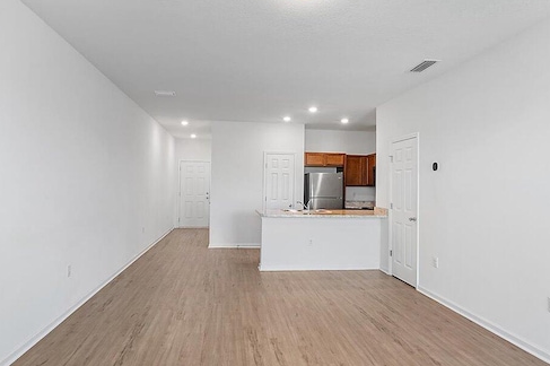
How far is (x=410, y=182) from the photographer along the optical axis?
16.0ft

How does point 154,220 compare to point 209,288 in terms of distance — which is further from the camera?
point 154,220

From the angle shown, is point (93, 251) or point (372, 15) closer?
point (372, 15)

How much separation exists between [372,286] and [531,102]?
2.87 metres

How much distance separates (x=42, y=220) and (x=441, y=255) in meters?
4.14

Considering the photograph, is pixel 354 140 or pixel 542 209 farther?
pixel 354 140

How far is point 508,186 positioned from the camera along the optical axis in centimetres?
324

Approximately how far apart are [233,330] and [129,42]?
2.87 m

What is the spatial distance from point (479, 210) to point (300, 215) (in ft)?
8.53

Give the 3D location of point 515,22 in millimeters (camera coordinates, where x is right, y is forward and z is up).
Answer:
(1947, 2874, 1307)

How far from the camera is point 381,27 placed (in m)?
2.96

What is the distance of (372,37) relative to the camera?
10.4 ft

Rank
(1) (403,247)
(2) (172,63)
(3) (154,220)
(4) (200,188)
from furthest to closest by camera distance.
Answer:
(4) (200,188) → (3) (154,220) → (1) (403,247) → (2) (172,63)

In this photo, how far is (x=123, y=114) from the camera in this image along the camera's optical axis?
16.9 ft

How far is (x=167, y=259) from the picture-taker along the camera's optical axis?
20.3 feet

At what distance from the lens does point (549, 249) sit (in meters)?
2.85

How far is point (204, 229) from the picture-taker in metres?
10.3

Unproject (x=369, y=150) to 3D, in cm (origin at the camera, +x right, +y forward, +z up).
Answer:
(226, 844, 77)

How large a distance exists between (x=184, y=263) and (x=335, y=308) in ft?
9.65

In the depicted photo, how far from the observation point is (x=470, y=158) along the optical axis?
3.71m

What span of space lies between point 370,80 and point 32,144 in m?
3.73

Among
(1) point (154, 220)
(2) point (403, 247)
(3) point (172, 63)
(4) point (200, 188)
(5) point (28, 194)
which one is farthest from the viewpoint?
(4) point (200, 188)

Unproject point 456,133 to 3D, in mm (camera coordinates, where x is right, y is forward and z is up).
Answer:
(2001, 3919, 544)
